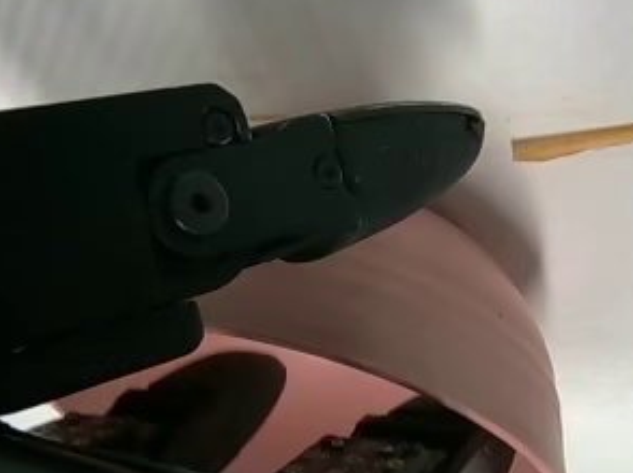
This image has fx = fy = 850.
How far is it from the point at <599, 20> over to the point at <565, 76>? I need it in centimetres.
approximately 1.6 centimeters

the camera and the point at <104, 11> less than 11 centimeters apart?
no

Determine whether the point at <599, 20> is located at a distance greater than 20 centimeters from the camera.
no

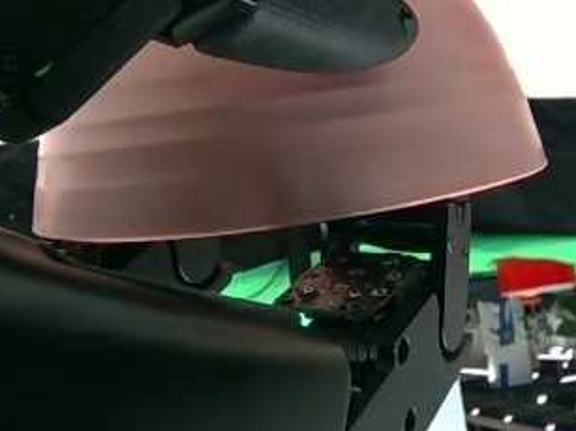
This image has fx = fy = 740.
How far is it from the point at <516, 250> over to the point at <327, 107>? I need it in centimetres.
approximately 70.5 centimeters

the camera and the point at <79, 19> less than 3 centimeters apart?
no

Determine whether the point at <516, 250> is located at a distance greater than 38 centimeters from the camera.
yes

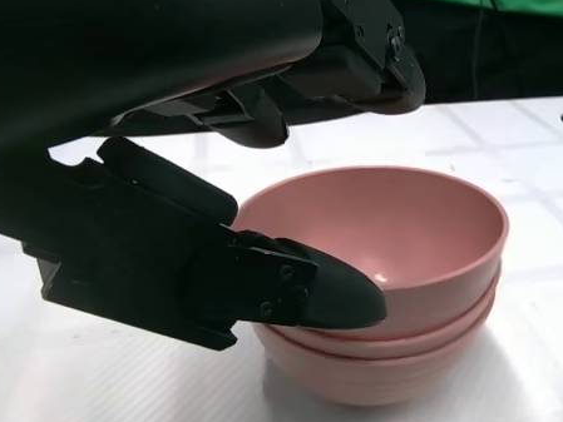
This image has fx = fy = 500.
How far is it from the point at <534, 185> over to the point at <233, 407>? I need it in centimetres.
approximately 33.1 centimeters

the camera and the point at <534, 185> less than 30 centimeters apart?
no

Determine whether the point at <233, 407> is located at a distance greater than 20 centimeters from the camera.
yes

